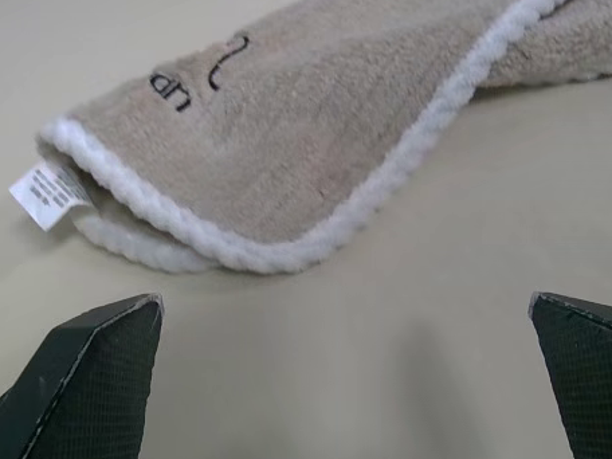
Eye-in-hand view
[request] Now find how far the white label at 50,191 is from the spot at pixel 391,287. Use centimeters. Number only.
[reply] 12
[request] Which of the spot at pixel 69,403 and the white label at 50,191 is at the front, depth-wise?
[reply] spot at pixel 69,403
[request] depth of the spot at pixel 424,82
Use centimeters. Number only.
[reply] 19
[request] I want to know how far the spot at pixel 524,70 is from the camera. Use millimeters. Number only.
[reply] 196
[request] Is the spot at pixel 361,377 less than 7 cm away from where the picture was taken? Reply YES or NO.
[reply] NO
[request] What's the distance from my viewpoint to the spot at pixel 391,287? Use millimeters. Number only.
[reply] 158
